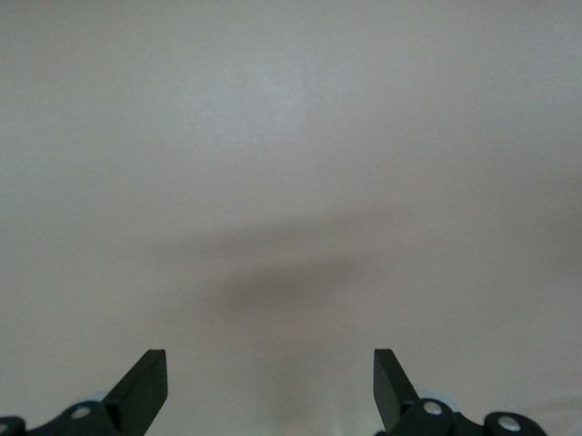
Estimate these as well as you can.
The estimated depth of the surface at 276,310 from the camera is 0.595 metres.
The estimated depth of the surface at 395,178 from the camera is 0.551 metres.
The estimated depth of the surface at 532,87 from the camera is 0.526 metres.
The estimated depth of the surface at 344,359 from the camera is 0.611 metres.
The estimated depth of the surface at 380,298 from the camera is 0.592 metres.
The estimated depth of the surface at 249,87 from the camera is 0.520 metres.
